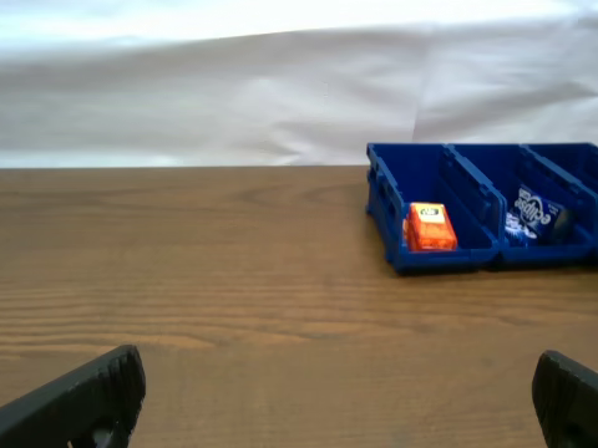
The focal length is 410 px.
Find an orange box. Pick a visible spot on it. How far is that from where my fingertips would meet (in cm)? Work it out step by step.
Where the fingertips would meet: at (331, 374), depth ≈ 9.6 cm
Orange box: at (429, 232), depth ≈ 38.9 cm
Ahead = object depth − fingertip depth = 38.9 − 9.6 = 29.3 cm
Right of the fingertips ≈ 9.5 cm
Down from the fingertips ≈ -2.9 cm
Total distance = √(ahead² + right² + down²) = √(29.3² + 9.5² + (-2.9)²) = 30.9 cm
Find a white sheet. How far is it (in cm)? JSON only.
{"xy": [91, 82], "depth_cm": 52.2}
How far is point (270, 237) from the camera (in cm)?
45.5
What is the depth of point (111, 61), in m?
0.511
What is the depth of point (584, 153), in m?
0.499
